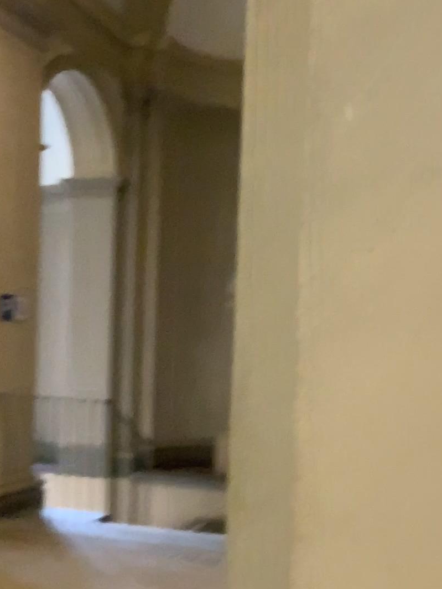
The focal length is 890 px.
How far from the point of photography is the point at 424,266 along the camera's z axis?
1576 millimetres

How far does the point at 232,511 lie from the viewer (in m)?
1.86

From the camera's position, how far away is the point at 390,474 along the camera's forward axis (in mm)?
1570

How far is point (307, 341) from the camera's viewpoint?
1645mm

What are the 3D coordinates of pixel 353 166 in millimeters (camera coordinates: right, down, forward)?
(237, -226, 1625)

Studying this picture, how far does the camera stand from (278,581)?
1.78 meters

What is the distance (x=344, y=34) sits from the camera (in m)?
1.64

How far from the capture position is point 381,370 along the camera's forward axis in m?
1.59

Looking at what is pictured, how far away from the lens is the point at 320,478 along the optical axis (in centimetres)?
161

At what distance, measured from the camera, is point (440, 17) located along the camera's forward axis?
1596mm

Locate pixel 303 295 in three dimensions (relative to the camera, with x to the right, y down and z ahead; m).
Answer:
(0.15, 0.00, 1.66)
